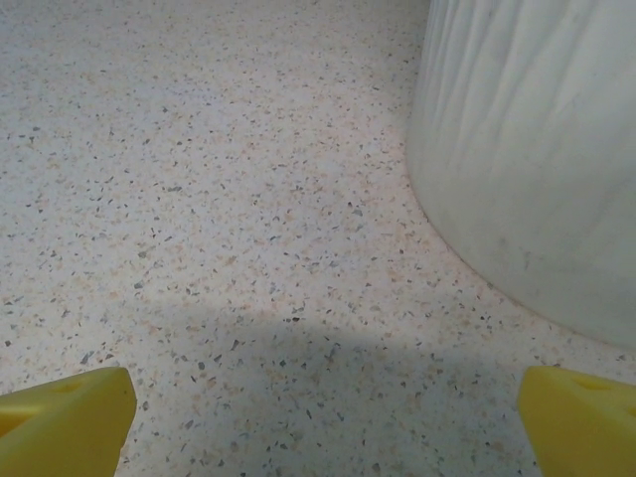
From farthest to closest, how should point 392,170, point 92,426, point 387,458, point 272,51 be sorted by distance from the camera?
point 272,51 > point 392,170 > point 387,458 > point 92,426

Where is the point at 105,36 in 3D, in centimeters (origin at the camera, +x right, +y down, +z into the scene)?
(-17.2, -16.6, 31.0)

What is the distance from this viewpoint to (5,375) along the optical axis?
0.503 feet

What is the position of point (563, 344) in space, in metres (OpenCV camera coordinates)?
(0.107, 0.044, 0.168)

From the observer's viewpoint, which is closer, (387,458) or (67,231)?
(387,458)

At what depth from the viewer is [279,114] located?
25.6 cm

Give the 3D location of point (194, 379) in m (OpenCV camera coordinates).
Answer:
(-0.050, 0.055, 0.155)

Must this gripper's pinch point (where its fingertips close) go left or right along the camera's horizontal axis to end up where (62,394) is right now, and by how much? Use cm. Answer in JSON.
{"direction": "left", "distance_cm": 5.2}

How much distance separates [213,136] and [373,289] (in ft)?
0.460

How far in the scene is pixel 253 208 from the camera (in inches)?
8.19

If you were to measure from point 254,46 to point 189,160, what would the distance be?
0.444 ft

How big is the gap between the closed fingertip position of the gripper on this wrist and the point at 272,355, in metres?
0.073

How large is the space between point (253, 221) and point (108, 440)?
0.432ft

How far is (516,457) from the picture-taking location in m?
0.142

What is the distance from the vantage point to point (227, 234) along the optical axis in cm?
19.8

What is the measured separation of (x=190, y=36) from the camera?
0.313 m

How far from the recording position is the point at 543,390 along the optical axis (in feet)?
0.278

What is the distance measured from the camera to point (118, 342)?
16.3 centimetres

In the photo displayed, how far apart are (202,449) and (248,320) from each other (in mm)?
52

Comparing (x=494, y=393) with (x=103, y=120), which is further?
(x=103, y=120)

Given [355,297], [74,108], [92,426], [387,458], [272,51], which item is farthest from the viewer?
[272,51]

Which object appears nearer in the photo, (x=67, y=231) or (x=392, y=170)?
(x=67, y=231)

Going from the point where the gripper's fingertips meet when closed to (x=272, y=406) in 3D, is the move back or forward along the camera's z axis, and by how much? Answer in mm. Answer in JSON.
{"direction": "forward", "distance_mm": 57}

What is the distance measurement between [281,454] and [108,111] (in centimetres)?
23.4

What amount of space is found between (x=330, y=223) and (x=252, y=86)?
0.436ft

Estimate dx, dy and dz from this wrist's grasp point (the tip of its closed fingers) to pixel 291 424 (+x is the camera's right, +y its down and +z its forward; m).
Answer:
(-0.012, 0.034, 0.053)

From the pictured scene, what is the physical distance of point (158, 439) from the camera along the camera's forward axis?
14.2 cm
